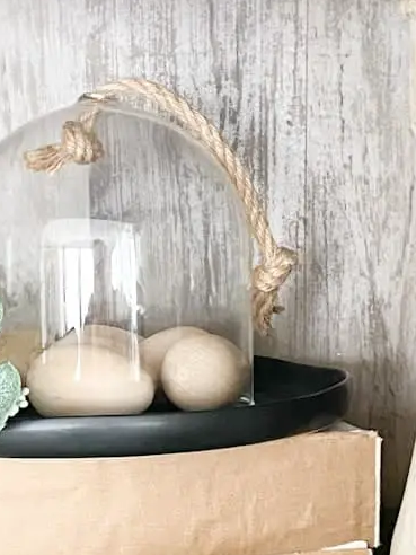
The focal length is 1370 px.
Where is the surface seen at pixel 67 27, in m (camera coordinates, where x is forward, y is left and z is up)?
(1.02, 0.10, 0.18)

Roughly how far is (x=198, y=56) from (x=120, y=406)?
351 millimetres

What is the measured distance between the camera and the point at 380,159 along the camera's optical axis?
996 mm

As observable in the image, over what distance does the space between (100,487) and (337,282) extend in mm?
340

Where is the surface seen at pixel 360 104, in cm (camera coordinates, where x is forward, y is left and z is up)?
(99, -11, 12)

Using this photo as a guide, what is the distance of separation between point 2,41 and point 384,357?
37 centimetres

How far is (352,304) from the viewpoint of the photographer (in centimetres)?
101

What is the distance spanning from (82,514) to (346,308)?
0.35 metres

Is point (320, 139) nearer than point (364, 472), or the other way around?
point (364, 472)

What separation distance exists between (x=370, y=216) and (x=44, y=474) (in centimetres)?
38

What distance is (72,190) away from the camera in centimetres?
83

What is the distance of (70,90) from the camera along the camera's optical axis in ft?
3.35

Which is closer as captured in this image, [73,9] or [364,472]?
[364,472]

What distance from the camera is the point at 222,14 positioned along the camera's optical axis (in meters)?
1.00

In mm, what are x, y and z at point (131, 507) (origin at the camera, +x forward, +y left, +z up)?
(733, 41, -123)

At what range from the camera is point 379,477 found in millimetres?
798

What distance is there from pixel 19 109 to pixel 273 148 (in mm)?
191

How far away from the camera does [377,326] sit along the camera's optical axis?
1.01m

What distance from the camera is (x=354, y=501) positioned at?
2.57ft

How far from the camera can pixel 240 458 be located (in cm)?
75
